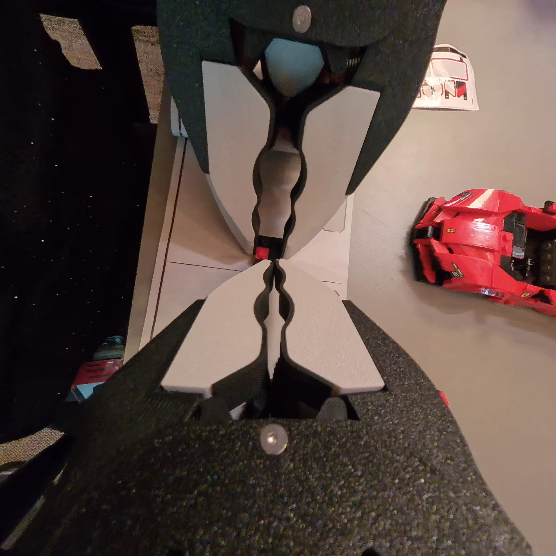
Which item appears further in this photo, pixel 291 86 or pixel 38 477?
pixel 38 477

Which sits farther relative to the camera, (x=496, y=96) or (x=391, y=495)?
(x=496, y=96)

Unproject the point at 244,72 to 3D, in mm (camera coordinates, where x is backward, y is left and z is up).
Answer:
(-85, 12, 75)

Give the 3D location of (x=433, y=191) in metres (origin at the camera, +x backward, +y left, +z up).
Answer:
(-0.177, -0.117, 0.065)

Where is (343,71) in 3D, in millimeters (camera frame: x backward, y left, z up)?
(-84, -23, 74)

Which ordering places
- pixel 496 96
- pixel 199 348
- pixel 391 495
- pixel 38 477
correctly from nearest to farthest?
1. pixel 391 495
2. pixel 199 348
3. pixel 496 96
4. pixel 38 477

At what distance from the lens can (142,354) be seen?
7.2 centimetres

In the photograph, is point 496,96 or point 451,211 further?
point 496,96

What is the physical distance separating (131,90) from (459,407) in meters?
0.521

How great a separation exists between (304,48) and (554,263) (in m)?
0.204

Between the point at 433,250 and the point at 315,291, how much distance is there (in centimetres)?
10.1

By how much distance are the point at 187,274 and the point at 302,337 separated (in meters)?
0.098

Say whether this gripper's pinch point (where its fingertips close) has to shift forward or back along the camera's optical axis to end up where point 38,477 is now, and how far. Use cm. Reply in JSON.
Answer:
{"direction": "forward", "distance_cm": 12.6}

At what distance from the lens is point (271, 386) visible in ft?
0.475

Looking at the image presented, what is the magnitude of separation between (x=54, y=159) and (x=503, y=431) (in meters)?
0.367

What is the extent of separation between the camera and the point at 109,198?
19.1cm

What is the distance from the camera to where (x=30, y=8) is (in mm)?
159

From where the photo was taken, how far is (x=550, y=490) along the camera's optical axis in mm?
153

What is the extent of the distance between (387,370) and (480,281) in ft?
0.388

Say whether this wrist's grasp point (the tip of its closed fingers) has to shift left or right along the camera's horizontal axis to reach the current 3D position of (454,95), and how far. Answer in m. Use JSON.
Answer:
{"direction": "right", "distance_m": 0.145}

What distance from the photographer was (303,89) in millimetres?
108

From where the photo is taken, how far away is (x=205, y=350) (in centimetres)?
7.4

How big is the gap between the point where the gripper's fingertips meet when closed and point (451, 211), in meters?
0.123

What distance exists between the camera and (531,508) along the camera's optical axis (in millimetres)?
150

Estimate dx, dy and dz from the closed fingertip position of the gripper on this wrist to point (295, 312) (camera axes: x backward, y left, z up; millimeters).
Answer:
(55, -8, -22)

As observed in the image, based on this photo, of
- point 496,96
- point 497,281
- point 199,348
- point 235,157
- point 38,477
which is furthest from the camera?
point 38,477

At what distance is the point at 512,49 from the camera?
204 mm
